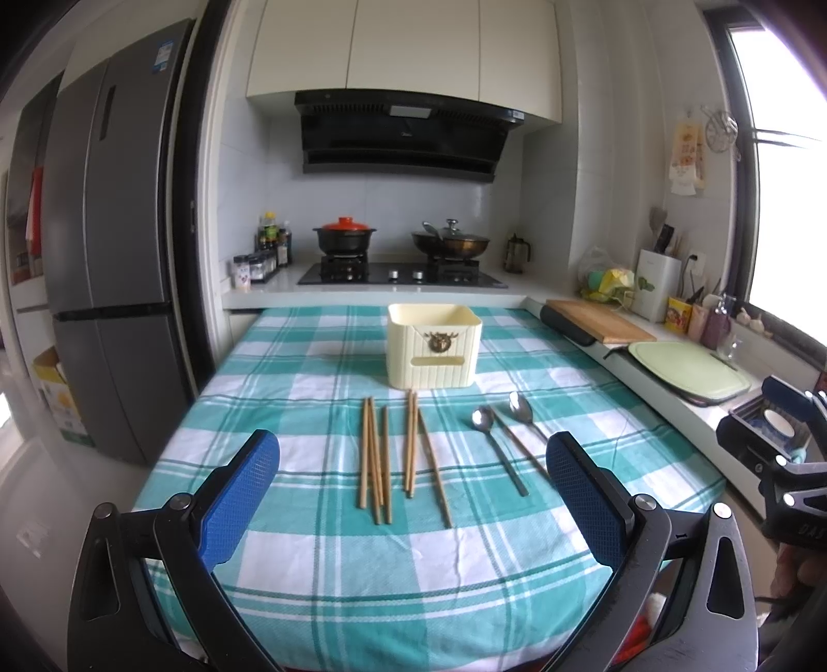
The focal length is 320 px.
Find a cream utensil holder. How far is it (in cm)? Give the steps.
Position in the image: (432, 339)
Edge pixels: (387, 346), (478, 346)
Size in pixels = 478 - 387 = 91 px
Physical size: about 16.2 cm
Distance from the camera = focal length * physical size / size in pixels = 320 * 16.2 / 91 = 57.0 cm
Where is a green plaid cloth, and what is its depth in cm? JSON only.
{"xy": [331, 589], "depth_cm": 22.5}
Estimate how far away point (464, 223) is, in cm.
149.7
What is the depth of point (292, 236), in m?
1.39
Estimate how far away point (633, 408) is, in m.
0.52
